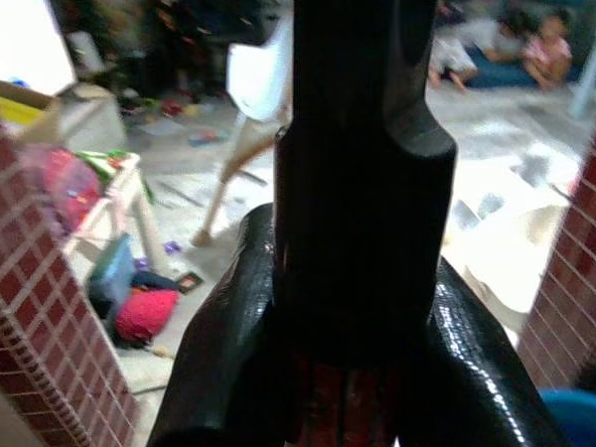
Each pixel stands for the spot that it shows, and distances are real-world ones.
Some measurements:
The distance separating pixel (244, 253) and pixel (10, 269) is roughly 61.9 centimetres.
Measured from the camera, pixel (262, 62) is 94.6 centimetres away.
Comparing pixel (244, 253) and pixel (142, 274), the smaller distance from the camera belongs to pixel (244, 253).
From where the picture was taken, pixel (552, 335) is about 75.8 centimetres away.
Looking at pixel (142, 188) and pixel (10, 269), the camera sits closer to pixel (10, 269).
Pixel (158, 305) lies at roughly 110.8 centimetres from the camera.
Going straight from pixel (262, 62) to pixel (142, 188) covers 48.8 centimetres.
